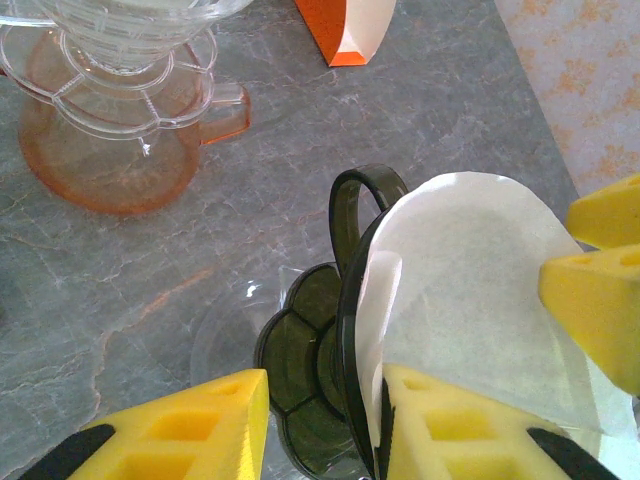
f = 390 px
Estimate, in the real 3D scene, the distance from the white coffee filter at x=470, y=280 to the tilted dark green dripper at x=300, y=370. My estimate is 3.0 in.
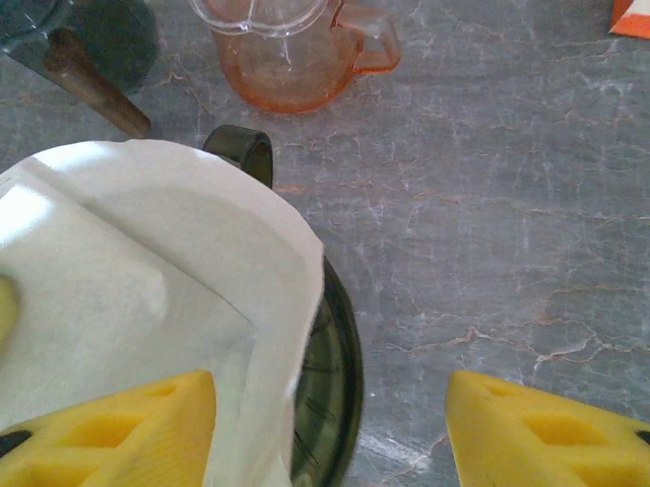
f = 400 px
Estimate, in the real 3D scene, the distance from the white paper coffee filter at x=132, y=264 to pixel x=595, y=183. My estimate is 11.2 in.
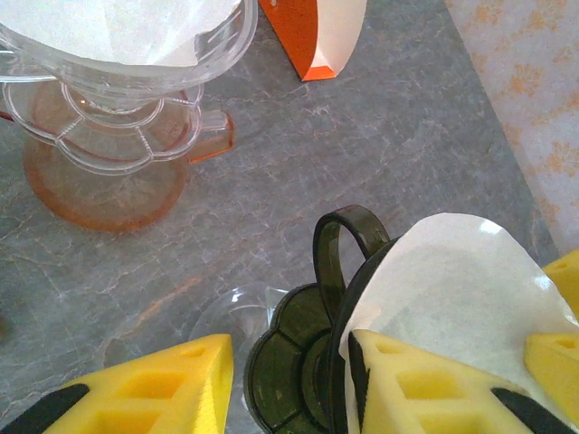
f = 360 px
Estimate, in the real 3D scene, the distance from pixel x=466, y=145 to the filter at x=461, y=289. My estimate is 17.0 in.
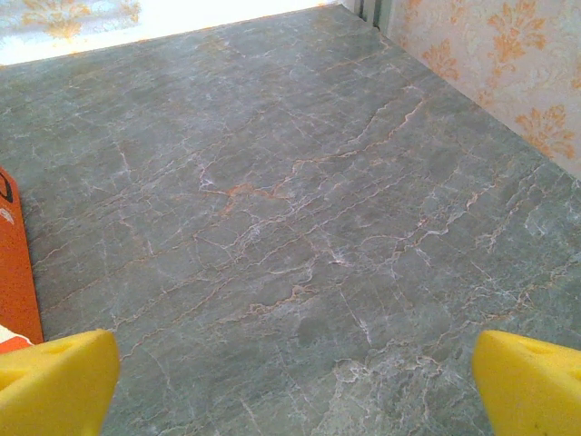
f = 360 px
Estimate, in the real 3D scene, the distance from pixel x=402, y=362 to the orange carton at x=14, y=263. My estimate is 7.7 in.
